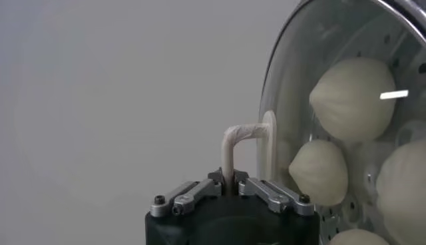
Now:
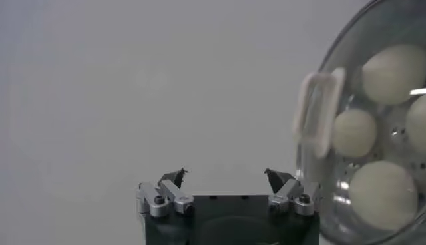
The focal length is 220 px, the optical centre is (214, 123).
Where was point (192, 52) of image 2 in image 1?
[123, 101]
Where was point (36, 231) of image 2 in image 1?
out of view
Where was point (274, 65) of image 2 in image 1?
[219, 88]
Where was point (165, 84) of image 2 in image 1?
[103, 147]
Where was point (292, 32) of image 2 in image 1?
[229, 46]
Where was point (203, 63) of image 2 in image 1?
[139, 110]
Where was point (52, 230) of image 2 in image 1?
out of view
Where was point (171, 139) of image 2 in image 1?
[126, 208]
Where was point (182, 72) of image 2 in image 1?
[119, 128]
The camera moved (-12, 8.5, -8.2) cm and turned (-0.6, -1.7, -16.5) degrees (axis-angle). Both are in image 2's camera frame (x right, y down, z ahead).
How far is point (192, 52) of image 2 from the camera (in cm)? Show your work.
Match in image 1: (123, 101)
Lens distortion: small
Without the rotation = (123, 101) rotated by (0.6, 1.7, 16.5) degrees = (140, 75)
Disparity in x = 140 − 192 = -52 px
Pixels from centre = 140 − 214 = -74 px
Depth = (focal length × move right − pixels from centre × move ahead) ÷ disparity = (220 × (-12) − (-74) × (-8.2)) ÷ (-52) = (-2640 − 606.8) ÷ (-52) = -3246.8 ÷ (-52) = 62.4 cm
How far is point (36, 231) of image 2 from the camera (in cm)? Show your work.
Match in image 1: out of view, so can't triangulate
Depth ≈ 56.0 cm
